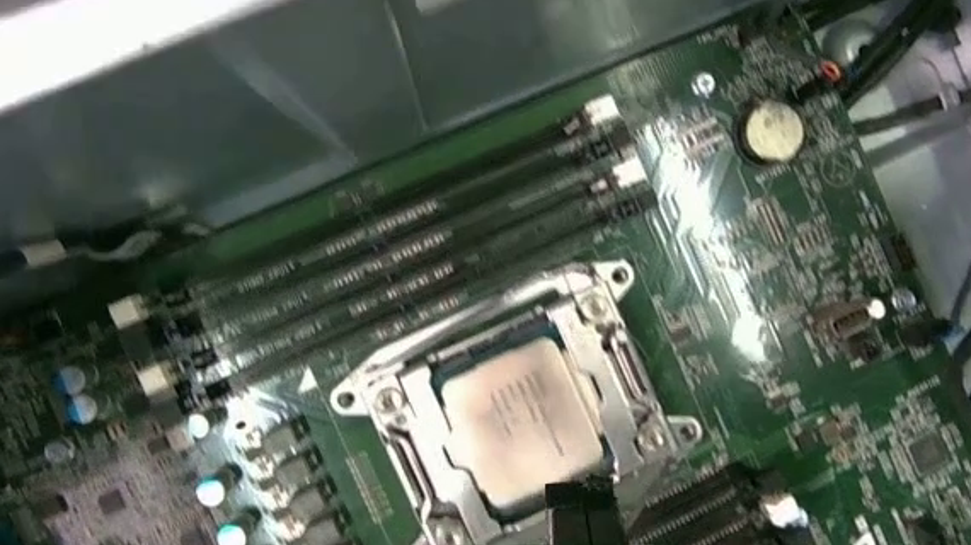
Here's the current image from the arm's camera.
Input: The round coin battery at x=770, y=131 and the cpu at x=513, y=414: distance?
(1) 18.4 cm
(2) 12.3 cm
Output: 2
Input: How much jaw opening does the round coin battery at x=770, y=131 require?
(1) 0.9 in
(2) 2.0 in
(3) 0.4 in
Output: 1
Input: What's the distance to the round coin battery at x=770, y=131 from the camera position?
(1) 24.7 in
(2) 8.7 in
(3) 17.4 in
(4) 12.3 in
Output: 2
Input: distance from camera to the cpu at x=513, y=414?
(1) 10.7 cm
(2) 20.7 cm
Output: 2
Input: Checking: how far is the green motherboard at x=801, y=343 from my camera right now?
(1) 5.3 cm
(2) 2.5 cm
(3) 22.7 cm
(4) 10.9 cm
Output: 3
